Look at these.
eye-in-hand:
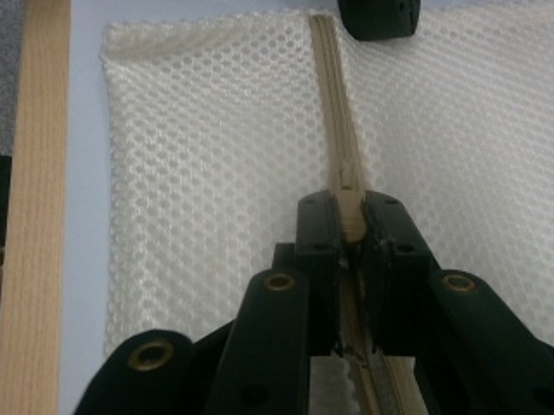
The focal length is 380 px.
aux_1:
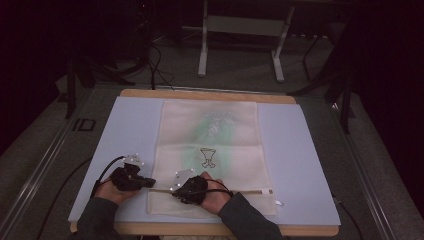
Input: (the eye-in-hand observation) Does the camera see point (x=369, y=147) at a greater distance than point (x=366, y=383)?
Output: Yes.
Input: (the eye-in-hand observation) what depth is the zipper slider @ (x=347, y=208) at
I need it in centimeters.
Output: Its depth is about 9.4 centimetres.
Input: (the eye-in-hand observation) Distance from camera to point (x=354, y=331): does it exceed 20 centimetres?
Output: No.
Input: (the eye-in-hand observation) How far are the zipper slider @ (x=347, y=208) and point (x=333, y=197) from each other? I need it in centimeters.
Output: They're about 0.4 centimetres apart.
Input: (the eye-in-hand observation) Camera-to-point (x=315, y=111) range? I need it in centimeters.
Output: Point (x=315, y=111) sits about 12.5 centimetres away.
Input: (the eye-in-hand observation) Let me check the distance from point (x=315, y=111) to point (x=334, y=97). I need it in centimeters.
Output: 0.9 centimetres
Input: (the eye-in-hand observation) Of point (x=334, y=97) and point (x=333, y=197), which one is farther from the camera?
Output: It's point (x=334, y=97).
